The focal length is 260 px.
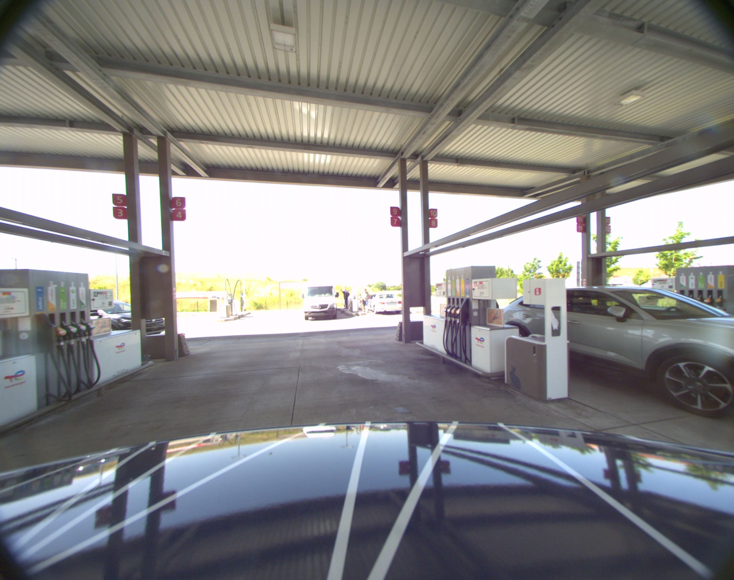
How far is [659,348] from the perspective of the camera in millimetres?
3241

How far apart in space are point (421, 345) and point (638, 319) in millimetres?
5038

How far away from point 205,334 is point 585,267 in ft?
51.4

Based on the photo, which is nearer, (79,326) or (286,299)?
(79,326)

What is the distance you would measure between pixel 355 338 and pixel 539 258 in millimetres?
33541

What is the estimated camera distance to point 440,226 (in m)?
7.75

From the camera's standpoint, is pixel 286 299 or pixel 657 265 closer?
pixel 657 265

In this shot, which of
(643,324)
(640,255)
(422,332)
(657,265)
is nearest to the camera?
(643,324)

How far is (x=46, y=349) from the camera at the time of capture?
3512mm

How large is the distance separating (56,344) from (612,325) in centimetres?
801

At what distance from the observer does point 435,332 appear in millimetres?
6027

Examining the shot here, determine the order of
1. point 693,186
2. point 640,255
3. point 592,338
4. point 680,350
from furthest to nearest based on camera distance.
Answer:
point 640,255 > point 592,338 > point 680,350 > point 693,186

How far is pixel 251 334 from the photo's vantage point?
440 inches

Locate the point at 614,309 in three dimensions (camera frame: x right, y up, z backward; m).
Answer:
(3.64, -0.25, -3.81)

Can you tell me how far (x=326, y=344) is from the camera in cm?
880

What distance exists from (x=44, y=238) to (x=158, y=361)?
4.22 metres

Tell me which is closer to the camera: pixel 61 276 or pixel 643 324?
pixel 643 324

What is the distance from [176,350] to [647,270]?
80.9 meters

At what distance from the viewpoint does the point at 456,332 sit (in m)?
5.21

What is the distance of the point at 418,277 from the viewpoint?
797 centimetres

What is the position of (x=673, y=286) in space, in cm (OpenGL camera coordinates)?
(846, 18, -714)

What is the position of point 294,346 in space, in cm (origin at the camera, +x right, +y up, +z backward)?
(-247, -179, -857)

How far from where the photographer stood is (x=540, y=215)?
9.99 feet
